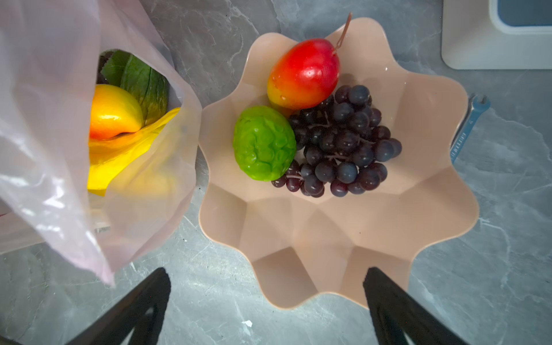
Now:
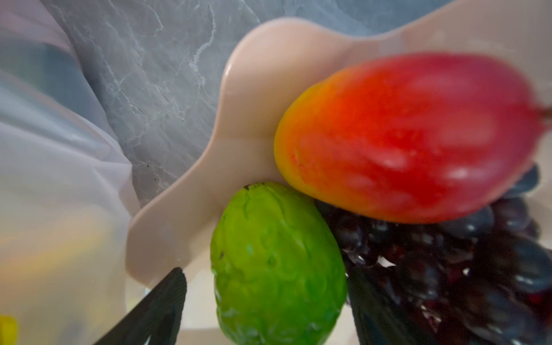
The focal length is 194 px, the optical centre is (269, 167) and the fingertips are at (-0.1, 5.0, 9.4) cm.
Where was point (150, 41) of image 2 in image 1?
[207, 50]
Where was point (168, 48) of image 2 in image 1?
[217, 53]
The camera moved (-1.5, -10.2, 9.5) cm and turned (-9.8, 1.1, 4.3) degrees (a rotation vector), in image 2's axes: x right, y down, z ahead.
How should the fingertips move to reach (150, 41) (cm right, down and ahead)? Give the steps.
Same point in image 1: (207, 50)
Lens distortion: small, but non-square pixels can throw off triangulation
Depth ≈ 14.2 cm
Right of the camera ≈ -8.7 cm
Down from the camera ≈ -8.6 cm
Offset = (right, down, depth) − fingertips = (-8.7, -8.6, 14.2) − (-0.1, 5.0, 9.4) = (-8.6, -13.6, 4.8) cm
Between the fingers? no
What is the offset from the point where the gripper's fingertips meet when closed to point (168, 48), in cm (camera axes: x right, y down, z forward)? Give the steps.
Same point in image 1: (217, 53)
Lens distortion: small, but non-square pixels can throw off triangulation
Depth ≈ 14.1 cm
Right of the camera ≈ -7.3 cm
Down from the camera ≈ -8.1 cm
Offset = (right, down, depth) − fingertips = (-7.3, -8.1, 14.1) − (-0.1, 5.0, 9.4) = (-7.2, -13.1, 4.7) cm
Between the fingers? no
